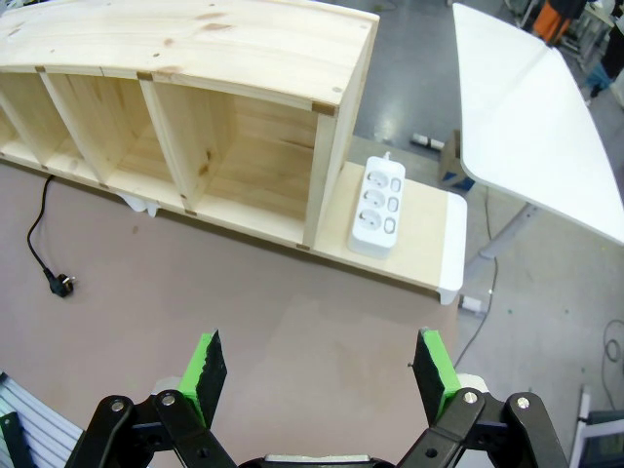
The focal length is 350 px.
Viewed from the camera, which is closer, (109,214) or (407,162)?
(109,214)

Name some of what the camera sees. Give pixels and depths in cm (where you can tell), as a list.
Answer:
- cable (28, 237)
- four-compartment shelf (245, 58): 31.3 cm

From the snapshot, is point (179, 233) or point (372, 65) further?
point (372, 65)

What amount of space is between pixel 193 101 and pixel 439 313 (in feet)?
1.64

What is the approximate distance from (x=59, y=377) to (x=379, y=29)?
3204 millimetres

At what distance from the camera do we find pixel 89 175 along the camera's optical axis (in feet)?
1.83

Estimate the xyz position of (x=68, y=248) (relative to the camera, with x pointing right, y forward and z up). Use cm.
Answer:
(-46.0, 55.8, -1.1)

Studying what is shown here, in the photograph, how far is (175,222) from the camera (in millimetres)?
603

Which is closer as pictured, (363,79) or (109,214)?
(363,79)

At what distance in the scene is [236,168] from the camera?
1.911 feet

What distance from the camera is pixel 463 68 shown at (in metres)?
0.98

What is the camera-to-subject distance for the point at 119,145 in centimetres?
55.9

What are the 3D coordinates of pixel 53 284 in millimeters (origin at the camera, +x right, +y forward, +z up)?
(-450, 496, -73)

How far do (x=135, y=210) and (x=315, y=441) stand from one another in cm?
50.6

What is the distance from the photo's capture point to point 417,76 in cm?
235.3

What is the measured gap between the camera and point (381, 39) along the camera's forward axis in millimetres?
2577

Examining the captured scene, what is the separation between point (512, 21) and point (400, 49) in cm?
252.1

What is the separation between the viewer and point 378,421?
47.4 cm
